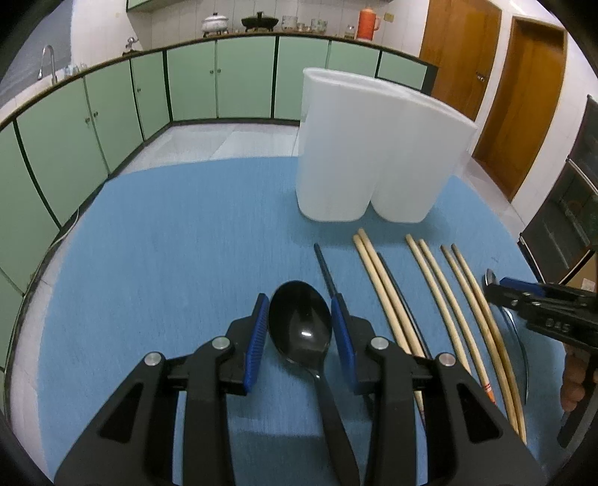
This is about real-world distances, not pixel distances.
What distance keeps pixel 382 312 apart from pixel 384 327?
0.45 inches

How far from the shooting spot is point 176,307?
0.138 meters

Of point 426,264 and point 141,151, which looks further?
point 141,151

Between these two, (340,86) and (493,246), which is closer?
(340,86)

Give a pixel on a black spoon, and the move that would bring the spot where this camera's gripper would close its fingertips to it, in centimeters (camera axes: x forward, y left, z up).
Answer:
(299, 329), offset (-2.4, 0.0, -0.6)

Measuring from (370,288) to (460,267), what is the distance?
109mm

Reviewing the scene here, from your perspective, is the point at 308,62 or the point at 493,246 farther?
the point at 308,62

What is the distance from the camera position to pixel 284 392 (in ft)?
0.365

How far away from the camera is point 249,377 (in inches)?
2.58

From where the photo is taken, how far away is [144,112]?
3.918 feet

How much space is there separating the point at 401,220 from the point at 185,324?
209 millimetres

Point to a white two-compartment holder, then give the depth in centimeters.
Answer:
(378, 149), 14.9 centimeters

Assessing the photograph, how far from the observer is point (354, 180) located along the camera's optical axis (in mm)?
169

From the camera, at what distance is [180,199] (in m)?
0.210

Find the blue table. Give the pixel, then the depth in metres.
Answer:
(168, 243), 0.173 metres

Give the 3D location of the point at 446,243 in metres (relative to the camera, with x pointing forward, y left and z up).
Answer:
(0.206, -0.154, 0.001)

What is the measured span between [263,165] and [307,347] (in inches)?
8.52

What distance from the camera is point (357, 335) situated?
0.281 ft

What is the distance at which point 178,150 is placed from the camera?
51.77 inches

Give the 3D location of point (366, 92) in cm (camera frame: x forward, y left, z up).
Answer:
(11.1, -3.9, 9.1)
